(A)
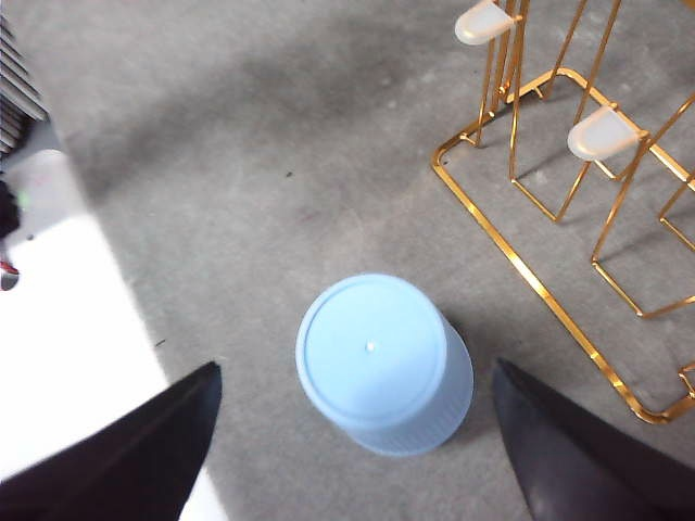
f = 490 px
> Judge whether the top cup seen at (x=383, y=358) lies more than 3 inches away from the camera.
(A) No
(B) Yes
(B) Yes
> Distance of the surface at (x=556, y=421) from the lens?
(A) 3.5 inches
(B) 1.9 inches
(A) 3.5 inches
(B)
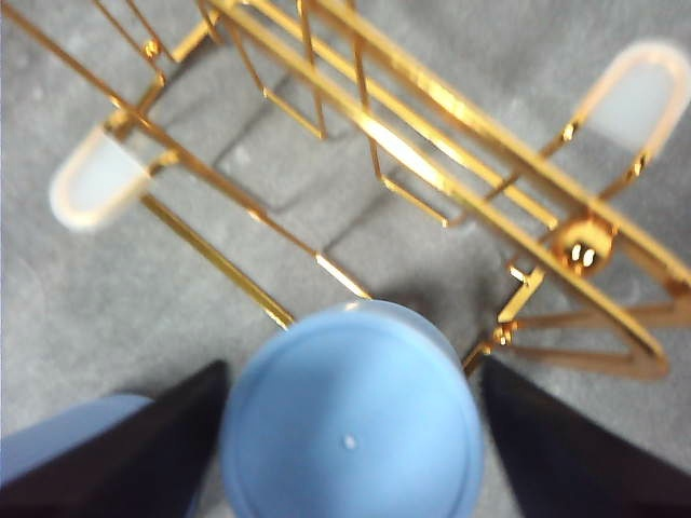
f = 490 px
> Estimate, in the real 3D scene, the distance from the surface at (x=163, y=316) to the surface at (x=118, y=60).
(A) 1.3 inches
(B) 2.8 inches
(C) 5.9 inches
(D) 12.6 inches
(C) 5.9 inches
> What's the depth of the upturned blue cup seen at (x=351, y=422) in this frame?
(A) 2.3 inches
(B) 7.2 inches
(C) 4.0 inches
(C) 4.0 inches
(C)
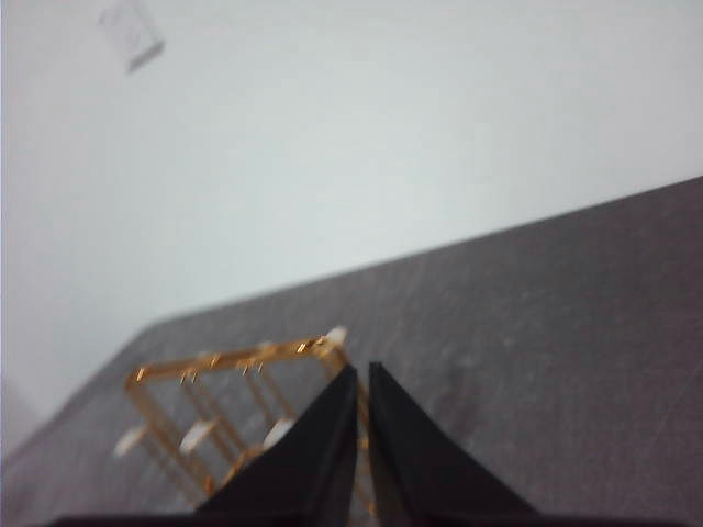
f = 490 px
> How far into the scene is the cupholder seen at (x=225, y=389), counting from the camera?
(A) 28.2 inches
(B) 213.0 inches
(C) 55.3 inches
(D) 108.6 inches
(A) 28.2 inches
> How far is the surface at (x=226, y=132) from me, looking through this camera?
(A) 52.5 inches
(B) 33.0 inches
(B) 33.0 inches
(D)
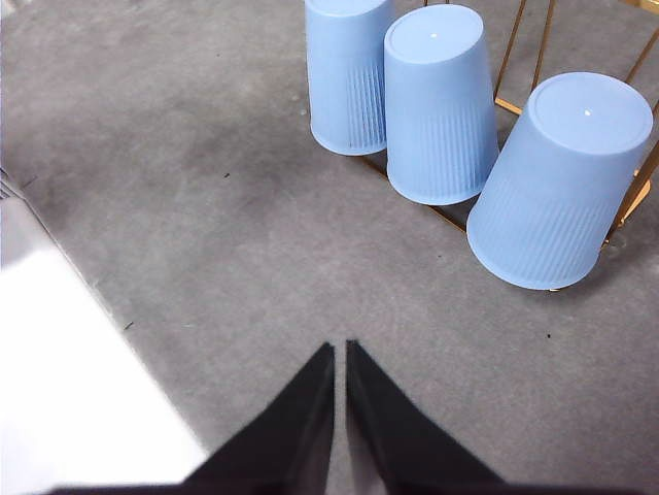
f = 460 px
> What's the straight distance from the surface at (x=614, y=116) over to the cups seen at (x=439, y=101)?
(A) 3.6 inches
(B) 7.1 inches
(A) 3.6 inches
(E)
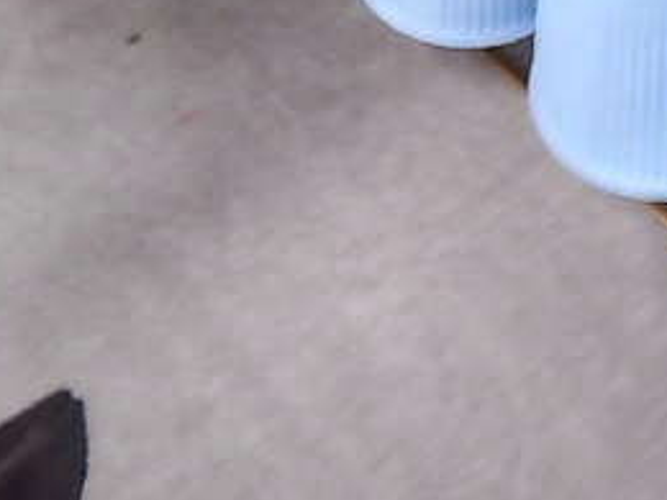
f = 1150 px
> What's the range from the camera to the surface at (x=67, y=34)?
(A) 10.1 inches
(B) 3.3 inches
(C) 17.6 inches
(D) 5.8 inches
(C) 17.6 inches
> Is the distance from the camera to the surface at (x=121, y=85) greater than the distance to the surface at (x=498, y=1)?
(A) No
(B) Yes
(B) Yes
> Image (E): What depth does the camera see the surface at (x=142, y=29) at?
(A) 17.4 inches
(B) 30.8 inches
(A) 17.4 inches
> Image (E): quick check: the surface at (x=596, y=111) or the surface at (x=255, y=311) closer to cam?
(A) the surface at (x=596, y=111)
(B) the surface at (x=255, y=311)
(A) the surface at (x=596, y=111)
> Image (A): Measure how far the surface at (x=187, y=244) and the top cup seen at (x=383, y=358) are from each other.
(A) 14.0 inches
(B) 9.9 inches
(B) 9.9 inches
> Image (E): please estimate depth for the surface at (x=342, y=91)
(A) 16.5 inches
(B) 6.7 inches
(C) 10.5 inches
(A) 16.5 inches
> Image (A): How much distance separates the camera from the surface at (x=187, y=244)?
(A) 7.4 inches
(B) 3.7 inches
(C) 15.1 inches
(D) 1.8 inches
(C) 15.1 inches
